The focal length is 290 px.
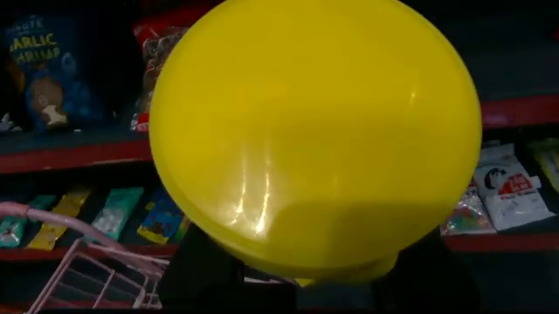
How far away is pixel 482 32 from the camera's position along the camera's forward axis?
21.87 inches

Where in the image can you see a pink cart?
(39,212)

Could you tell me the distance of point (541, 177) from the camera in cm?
75.7

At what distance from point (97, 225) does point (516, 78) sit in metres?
1.154

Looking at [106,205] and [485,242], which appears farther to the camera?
[106,205]

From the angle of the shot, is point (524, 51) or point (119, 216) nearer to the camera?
point (524, 51)

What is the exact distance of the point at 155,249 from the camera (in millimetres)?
861

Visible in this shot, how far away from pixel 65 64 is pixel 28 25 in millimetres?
96

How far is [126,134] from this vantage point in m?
0.563

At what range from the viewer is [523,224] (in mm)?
688

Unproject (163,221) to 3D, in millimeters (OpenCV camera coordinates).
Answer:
(-370, 184, 891)

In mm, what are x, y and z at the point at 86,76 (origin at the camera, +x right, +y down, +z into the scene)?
(-411, -184, 592)

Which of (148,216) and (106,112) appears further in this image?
(148,216)

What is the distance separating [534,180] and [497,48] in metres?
0.417

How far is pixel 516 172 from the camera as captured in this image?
0.737 meters

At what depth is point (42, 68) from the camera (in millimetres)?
571

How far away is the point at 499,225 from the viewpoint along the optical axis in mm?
693

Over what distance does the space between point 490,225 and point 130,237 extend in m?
1.029
